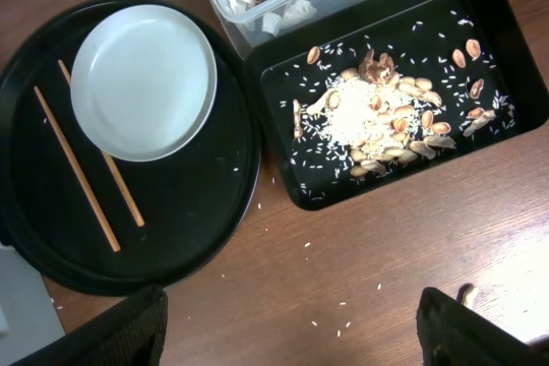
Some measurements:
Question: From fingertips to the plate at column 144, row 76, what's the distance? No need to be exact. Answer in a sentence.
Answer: The Euclidean distance from the gripper fingertips to the plate at column 144, row 76 is 16 in.

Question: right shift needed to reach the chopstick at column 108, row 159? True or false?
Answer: False.

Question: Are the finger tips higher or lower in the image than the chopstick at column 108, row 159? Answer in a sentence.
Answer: The finger tips are lower in the image.

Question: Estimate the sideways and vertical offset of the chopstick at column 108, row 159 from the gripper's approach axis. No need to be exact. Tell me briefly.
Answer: Go 9 in left and 3 in down.

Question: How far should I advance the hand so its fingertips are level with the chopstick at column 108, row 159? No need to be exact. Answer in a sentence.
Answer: In the pointing direction, the distance still to close between the jaws and the chopstick at column 108, row 159 is 12 in.

